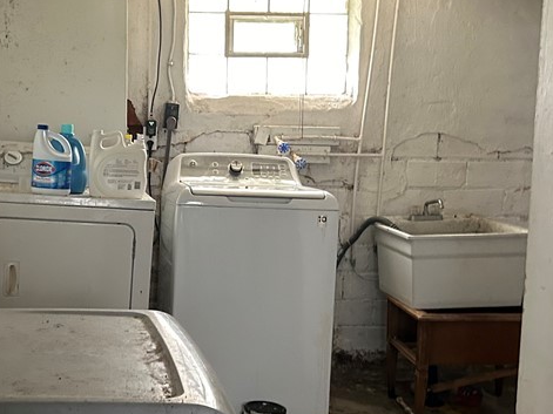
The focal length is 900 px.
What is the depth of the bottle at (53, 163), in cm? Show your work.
Edge pixels: (46, 124), (41, 192)
True span ≈ 27.9 cm
Span in pixels = √((46 - 41)² + (192 - 124)²) = 68 px
Depth = focal length × true span / span in pixels = 900 × 27.9 / 68 = 369.3 cm
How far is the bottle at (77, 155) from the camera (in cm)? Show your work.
Edge pixels: (69, 123), (81, 195)
True span ≈ 29.3 cm
Span in pixels = √((81 - 69)² + (195 - 123)²) = 73 px
Depth = focal length × true span / span in pixels = 900 × 29.3 / 73 = 361.2 cm
